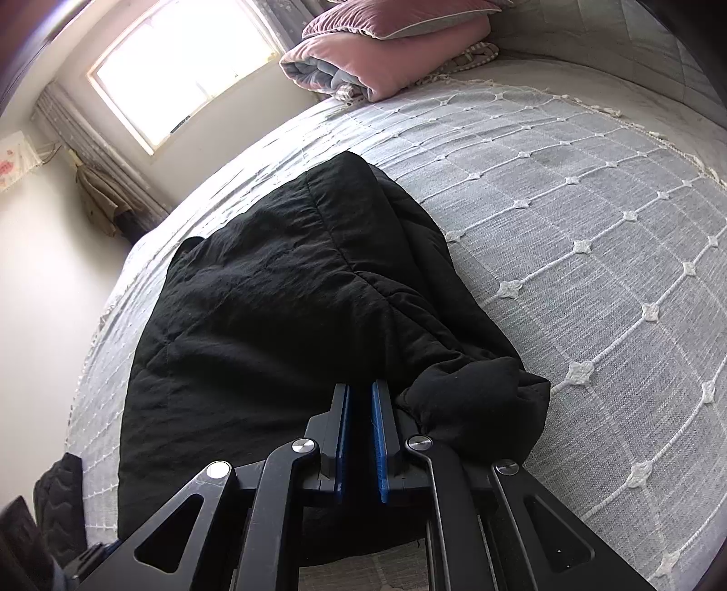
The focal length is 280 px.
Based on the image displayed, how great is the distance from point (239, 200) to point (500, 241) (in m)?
0.578

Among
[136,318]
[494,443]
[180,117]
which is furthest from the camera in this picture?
[180,117]

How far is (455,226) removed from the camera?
20.7cm

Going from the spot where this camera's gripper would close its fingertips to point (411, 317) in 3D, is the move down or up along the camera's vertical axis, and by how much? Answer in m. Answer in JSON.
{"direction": "up", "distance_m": 0.037}

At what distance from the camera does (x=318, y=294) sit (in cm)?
13.1

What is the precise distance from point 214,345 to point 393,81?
781mm

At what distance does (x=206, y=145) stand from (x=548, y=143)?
2402 mm

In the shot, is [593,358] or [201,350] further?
[201,350]

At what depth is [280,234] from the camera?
16.7cm

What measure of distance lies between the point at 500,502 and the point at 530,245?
17.0cm

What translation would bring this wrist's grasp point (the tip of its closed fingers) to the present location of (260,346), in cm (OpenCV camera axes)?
(-5.6, -2.2, 1.2)

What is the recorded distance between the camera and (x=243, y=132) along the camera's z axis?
173.6 centimetres

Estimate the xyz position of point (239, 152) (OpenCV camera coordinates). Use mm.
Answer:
(-1018, -1353, 1831)

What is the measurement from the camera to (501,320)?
5.89 inches

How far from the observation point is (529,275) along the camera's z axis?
155mm

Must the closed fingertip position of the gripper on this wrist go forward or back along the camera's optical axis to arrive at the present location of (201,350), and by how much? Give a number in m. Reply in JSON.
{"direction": "forward", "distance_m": 0.024}

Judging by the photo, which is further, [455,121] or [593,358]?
[455,121]

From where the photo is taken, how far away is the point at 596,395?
4.01 inches

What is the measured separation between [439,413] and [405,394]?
0.019 metres

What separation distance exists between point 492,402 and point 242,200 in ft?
2.072

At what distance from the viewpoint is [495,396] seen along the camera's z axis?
0.084 metres

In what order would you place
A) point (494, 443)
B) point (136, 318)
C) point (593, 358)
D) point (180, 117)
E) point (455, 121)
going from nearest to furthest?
point (494, 443)
point (593, 358)
point (455, 121)
point (136, 318)
point (180, 117)

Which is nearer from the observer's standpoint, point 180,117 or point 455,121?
point 455,121

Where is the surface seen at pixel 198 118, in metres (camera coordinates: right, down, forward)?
(-1.315, -1.588, 1.506)

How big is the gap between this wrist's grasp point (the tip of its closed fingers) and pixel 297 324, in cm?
4.7

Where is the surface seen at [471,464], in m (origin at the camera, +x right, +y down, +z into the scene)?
(0.032, 0.043, 0.071)

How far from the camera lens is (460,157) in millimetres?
267
